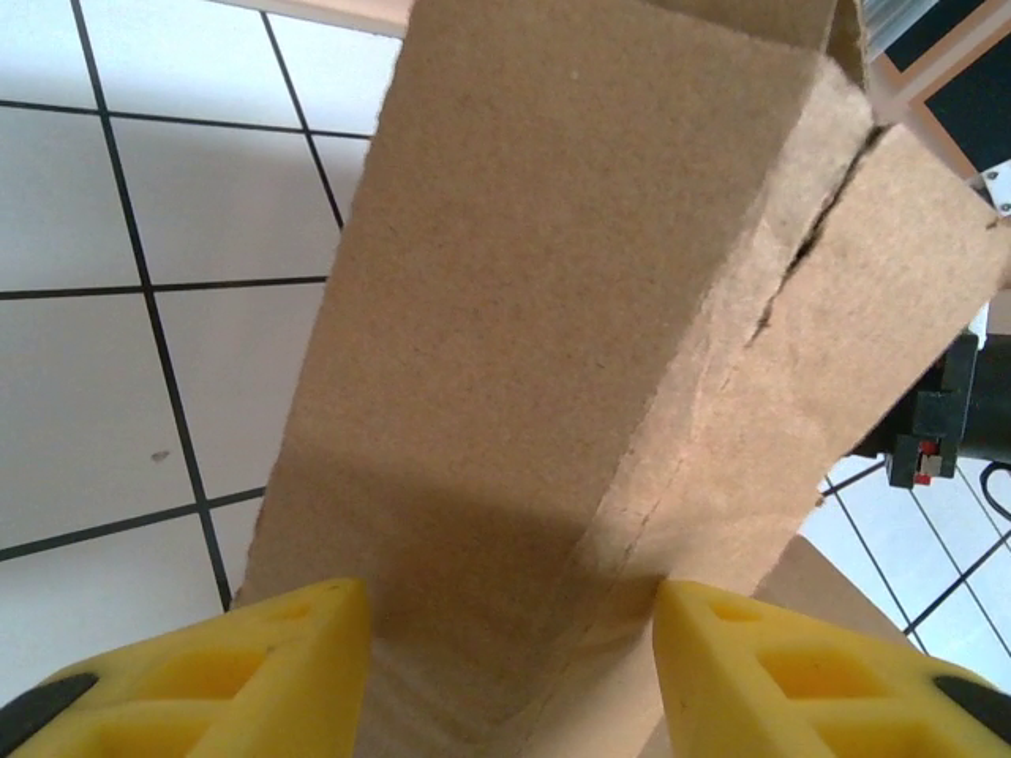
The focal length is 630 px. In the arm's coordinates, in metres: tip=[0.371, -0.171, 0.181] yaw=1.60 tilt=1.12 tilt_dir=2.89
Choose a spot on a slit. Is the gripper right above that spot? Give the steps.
Slit: at (806, 255)
Going straight down, the gripper lands at: (511, 610)
Offset right in the image ≈ 0.007 m
Offset up in the image ≈ 0.028 m
Image right, in the arm's axes = (cos(yaw), sin(yaw)) = (cos(1.60), sin(1.60)) = (-0.029, 1.000)
Image up, in the arm's axes = (-sin(yaw), cos(yaw)) = (-1.000, -0.029)
Move = offset right × image right + offset up × image up = 0.007 × (-0.029, 1.000) + 0.028 × (-1.000, -0.029) = (-0.028, 0.006) m
Target = tip + move = (0.371, -0.171) + (-0.028, 0.006) = (0.343, -0.165) m
Distance to move = √((-0.028)² + 0.006²) = 0.029 m
Lined up (within 0.02 m)? 0.029 ≥ 0.02, so no
